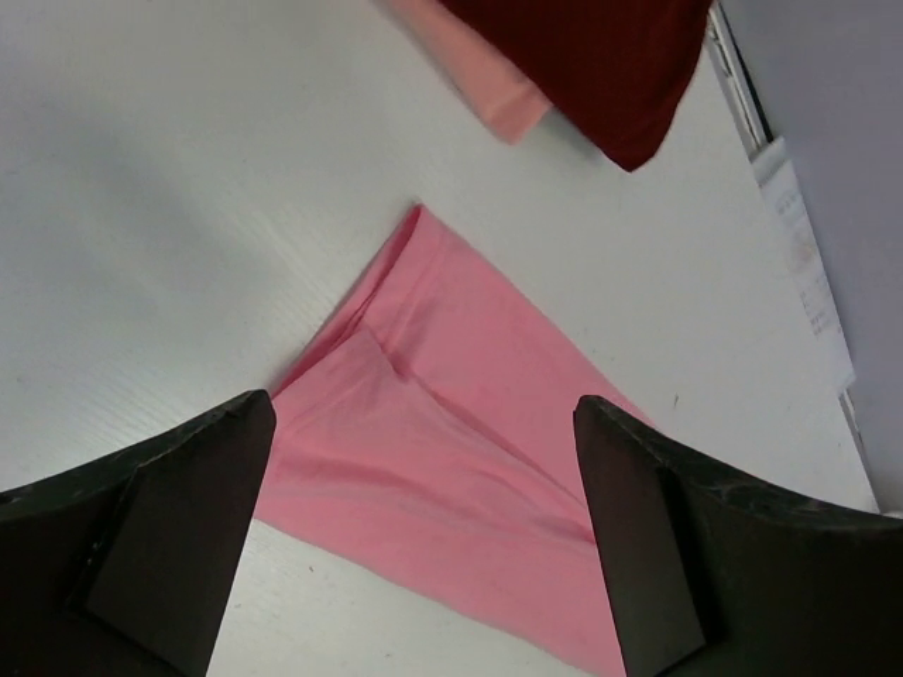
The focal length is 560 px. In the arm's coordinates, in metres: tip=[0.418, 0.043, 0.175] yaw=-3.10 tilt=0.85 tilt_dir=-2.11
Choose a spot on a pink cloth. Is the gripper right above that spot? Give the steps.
Pink cloth: at (425, 461)
Spot straight below the gripper: (270, 322)
Offset right in the image ≈ 0.087 m
Offset up in the image ≈ -0.095 m
Image right, in the arm's axes = (cos(yaw), sin(yaw)) = (cos(-3.10), sin(-3.10)) = (-0.999, -0.042)
Image up, in the arm's axes = (-sin(yaw), cos(yaw)) = (0.042, -0.999)
Move = offset right × image right + offset up × image up = 0.087 × (-0.999, -0.042) + (-0.095) × (0.042, -0.999) = (-0.091, 0.091) m
Goal = tip + move = (0.418, 0.043) + (-0.091, 0.091) = (0.327, 0.134) m
Distance to move = √((-0.091)² + 0.091²) = 0.129 m
Lined up (within 0.02 m)? 0.129 ≥ 0.02, so no
